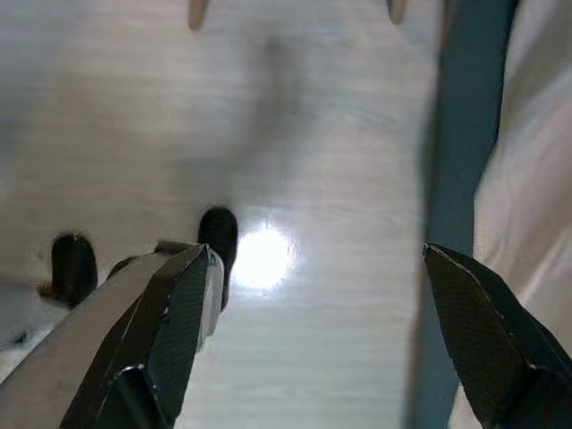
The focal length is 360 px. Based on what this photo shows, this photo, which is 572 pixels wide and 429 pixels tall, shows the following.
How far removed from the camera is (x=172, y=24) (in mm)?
595

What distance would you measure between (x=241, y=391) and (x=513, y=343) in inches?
27.73

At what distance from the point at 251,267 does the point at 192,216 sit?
0.139 metres

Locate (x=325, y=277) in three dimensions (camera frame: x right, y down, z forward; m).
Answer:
(0.072, 0.123, 0.665)

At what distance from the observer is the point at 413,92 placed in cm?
62.9

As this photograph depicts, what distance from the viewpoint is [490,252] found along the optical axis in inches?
18.80

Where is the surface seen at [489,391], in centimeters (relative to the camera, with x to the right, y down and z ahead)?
(4.4, 3.9, 7.7)

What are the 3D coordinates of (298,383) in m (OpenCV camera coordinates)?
(0.024, 0.331, 0.690)

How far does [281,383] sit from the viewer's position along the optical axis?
688mm

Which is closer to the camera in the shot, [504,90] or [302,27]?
[504,90]

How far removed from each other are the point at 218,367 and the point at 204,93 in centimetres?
49.7

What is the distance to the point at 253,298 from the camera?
0.663m

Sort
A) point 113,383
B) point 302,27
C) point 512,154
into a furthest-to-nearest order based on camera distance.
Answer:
point 302,27, point 512,154, point 113,383

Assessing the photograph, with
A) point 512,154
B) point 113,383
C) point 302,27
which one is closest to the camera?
point 113,383

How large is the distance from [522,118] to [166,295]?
0.459 m

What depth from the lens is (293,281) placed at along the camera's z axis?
66.3cm

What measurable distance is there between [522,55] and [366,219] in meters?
0.331

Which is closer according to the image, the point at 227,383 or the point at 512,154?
the point at 512,154

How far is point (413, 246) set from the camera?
0.665m

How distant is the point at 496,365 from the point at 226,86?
1.995 feet

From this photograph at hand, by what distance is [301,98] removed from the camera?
24.49 inches

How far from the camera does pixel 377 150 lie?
0.639 m
